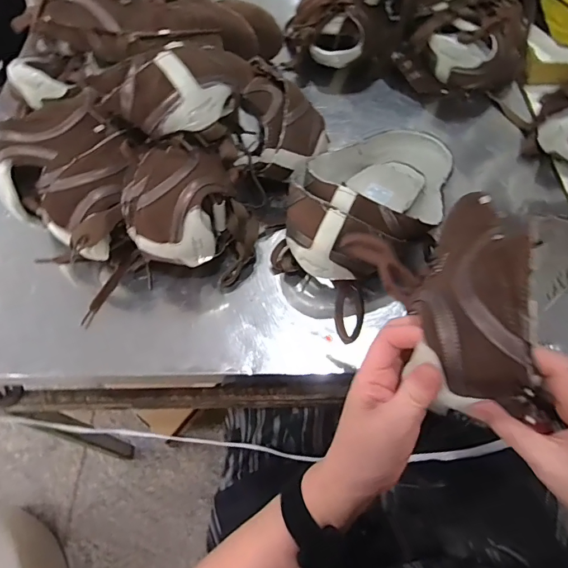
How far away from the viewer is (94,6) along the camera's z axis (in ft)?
1.647

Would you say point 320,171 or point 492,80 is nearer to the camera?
point 320,171

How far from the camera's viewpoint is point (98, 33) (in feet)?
1.703

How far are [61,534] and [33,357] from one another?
0.821 m

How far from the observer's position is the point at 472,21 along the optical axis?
605mm

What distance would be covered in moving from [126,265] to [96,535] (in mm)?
876

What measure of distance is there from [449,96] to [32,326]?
675 mm

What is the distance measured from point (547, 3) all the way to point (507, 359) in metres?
0.729

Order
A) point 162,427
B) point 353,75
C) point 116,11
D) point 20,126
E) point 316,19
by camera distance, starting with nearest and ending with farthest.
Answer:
point 20,126
point 116,11
point 316,19
point 353,75
point 162,427

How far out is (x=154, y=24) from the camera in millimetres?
517

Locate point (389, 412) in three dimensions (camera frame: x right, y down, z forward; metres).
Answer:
(0.071, 0.086, 0.298)

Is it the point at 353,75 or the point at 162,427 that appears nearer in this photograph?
the point at 353,75

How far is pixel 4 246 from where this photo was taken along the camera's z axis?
53.3 centimetres

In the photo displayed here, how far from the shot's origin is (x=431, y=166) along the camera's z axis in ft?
1.819

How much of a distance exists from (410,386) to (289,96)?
364 mm

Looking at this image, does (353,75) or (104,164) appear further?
(353,75)

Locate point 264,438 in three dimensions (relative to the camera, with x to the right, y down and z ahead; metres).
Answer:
(-0.027, 0.219, 0.637)

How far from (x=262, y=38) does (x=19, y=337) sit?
0.551 meters

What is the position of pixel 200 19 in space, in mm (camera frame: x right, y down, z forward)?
(-103, -328, 522)

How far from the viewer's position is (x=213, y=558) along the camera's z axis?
33.9cm

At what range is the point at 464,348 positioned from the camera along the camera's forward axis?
0.276 meters

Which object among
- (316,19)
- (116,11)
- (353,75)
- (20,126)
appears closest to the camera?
(20,126)

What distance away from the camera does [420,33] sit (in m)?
0.628
